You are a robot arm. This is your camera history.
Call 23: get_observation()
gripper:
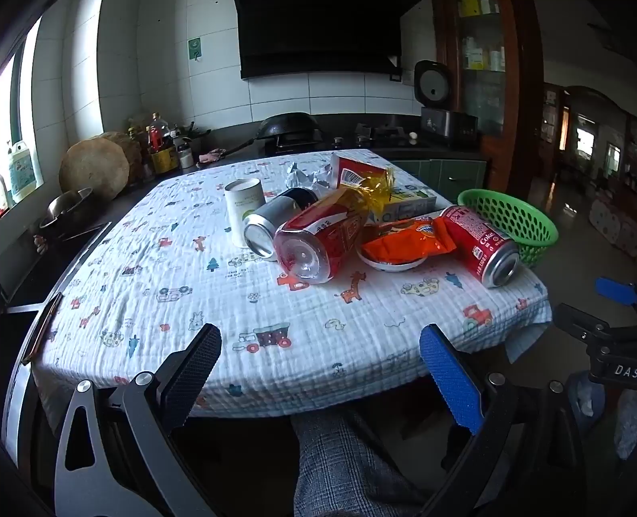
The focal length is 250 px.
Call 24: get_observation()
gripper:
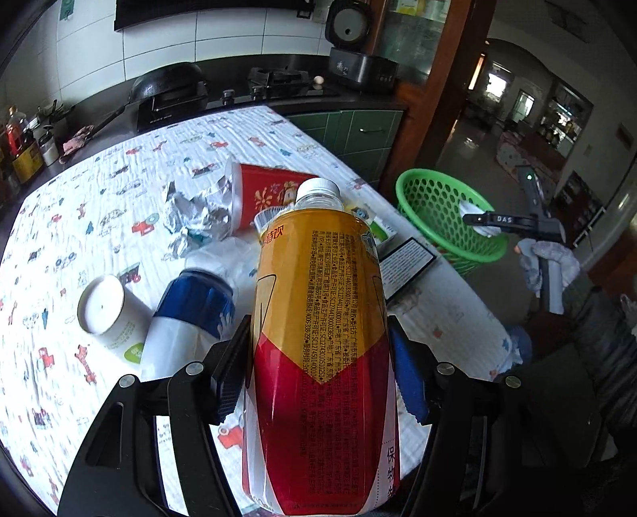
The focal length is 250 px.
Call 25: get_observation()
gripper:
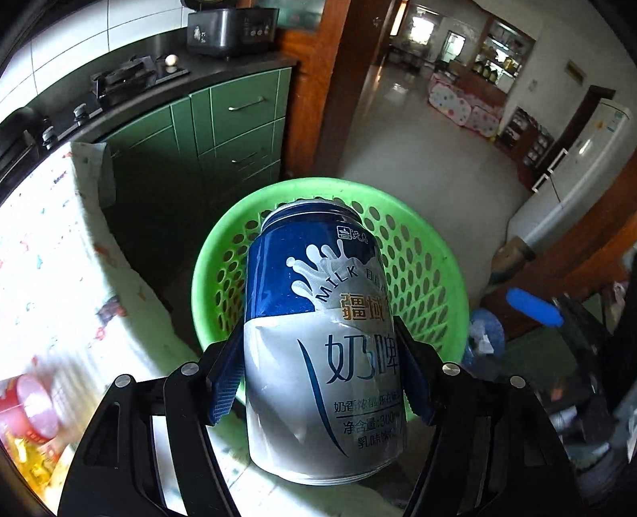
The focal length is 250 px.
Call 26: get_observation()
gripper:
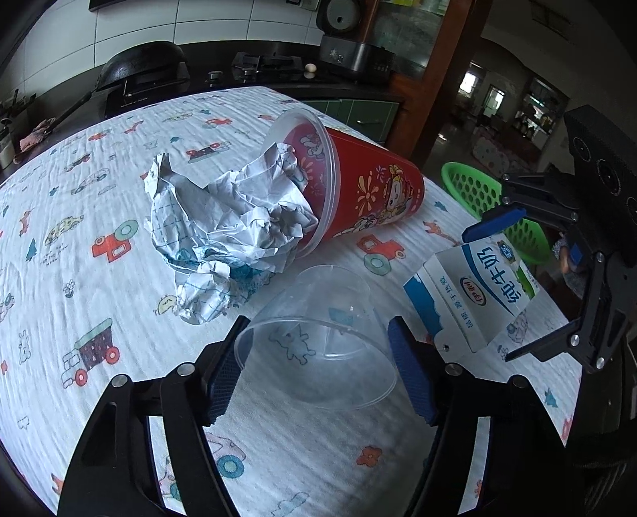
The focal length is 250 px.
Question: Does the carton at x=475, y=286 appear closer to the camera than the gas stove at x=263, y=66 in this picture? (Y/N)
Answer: Y

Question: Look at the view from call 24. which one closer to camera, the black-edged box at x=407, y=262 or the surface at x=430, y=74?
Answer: black-edged box at x=407, y=262

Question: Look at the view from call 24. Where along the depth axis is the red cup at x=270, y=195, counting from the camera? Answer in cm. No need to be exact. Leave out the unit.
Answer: 25

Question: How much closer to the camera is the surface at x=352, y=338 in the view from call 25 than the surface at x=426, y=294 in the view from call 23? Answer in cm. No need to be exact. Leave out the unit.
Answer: 16

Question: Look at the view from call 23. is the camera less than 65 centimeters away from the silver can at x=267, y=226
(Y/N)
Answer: Y

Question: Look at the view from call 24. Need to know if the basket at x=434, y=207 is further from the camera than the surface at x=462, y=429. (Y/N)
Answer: Y

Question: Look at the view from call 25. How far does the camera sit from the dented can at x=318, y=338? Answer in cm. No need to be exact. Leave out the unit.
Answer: 8

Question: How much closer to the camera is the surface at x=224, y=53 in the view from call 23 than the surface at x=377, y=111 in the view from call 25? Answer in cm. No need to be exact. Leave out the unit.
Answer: 128

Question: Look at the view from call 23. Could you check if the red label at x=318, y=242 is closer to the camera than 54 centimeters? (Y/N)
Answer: Y

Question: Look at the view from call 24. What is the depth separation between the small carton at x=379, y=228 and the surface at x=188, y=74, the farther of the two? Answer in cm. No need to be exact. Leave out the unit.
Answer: 31

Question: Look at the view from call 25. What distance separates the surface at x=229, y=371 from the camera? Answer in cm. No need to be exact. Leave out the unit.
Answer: 8

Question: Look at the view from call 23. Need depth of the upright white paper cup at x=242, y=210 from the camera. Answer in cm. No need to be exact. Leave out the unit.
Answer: 31

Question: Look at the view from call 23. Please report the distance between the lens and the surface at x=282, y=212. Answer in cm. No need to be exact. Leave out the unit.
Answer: 29

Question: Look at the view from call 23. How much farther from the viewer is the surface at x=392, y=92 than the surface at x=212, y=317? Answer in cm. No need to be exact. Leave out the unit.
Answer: 95

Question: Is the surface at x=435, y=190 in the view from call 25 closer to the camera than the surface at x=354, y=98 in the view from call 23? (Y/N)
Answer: N

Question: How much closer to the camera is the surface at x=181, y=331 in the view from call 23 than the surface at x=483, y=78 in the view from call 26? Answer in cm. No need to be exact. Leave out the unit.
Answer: 290

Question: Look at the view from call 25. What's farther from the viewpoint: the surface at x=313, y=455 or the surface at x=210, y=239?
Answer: surface at x=210, y=239

